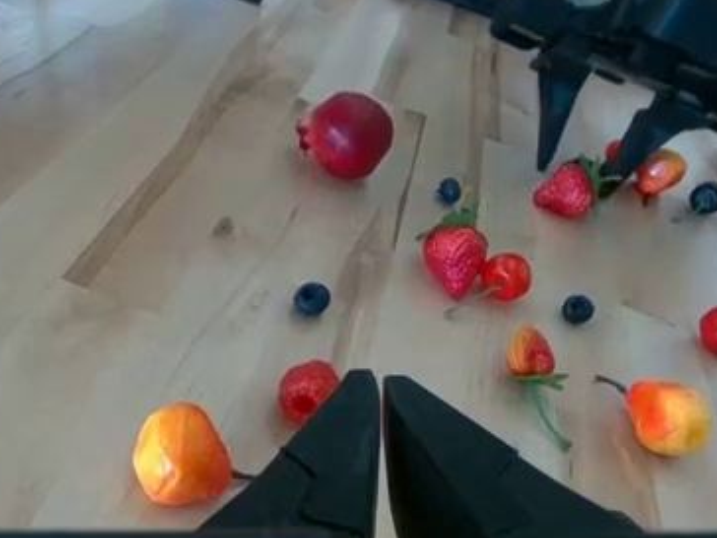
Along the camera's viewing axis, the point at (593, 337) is 35 centimeters out.
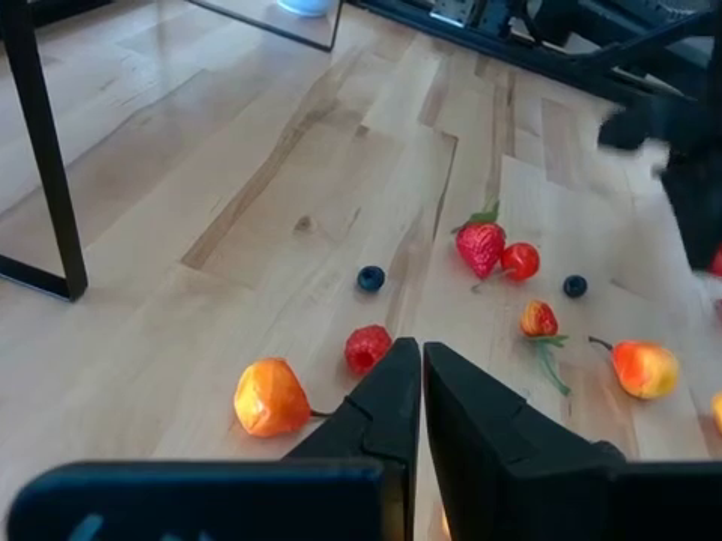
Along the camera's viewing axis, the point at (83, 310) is 24 centimeters out.
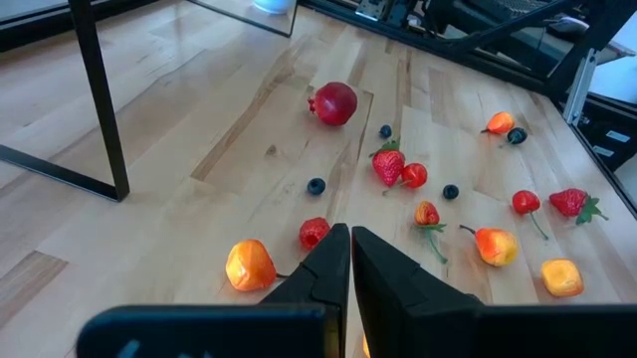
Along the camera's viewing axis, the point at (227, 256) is 23 centimeters out.
